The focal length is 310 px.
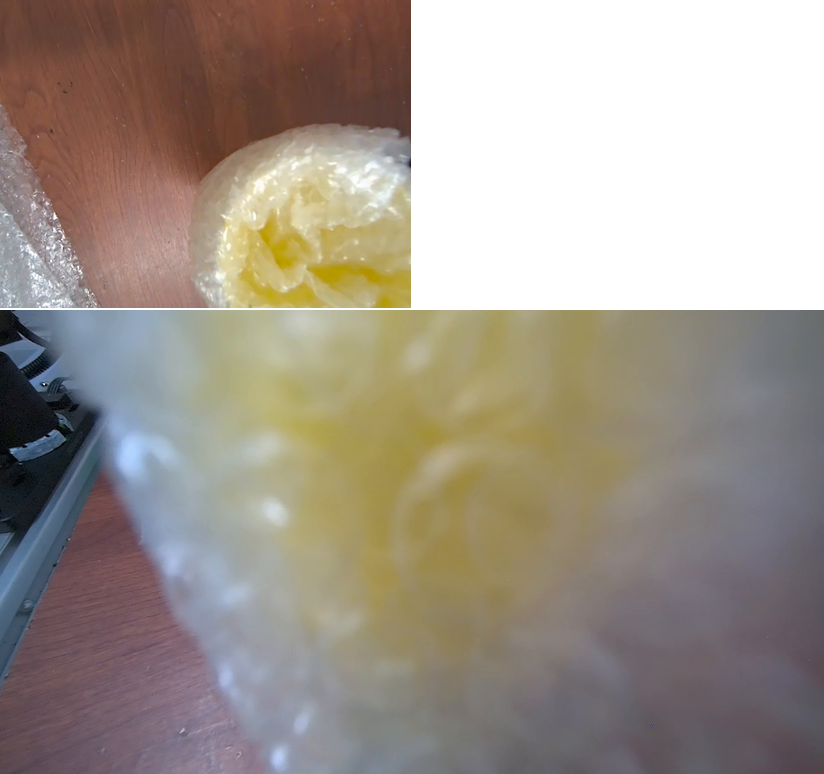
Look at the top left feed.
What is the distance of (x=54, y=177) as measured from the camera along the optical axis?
0.825 feet

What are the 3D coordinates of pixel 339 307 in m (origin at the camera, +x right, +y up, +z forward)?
(0.056, -0.061, 0.142)

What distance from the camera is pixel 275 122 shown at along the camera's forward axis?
12.00 inches

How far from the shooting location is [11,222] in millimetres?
239

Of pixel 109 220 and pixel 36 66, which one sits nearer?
pixel 36 66

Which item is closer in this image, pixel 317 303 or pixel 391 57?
pixel 317 303

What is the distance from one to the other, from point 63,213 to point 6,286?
73 millimetres

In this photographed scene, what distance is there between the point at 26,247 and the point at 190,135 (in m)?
0.168

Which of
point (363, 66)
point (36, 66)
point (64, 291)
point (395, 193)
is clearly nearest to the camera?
point (395, 193)

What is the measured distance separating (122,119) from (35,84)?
2.99 inches

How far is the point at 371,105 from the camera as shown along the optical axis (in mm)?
332

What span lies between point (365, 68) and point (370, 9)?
0.053m

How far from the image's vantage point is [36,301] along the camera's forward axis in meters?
0.253

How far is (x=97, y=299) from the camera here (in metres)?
0.276

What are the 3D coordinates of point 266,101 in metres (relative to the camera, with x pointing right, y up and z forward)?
(0.054, 0.046, 0.299)

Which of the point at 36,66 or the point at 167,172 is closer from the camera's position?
the point at 36,66

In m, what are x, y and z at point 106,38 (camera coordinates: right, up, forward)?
(-0.085, 0.092, 0.250)

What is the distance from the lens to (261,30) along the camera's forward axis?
0.948 feet

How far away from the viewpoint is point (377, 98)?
33.3 cm

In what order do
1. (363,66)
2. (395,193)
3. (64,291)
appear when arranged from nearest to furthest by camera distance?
(395,193) → (64,291) → (363,66)

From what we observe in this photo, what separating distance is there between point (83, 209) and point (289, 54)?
232 mm

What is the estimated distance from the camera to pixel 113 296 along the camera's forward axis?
0.919 ft
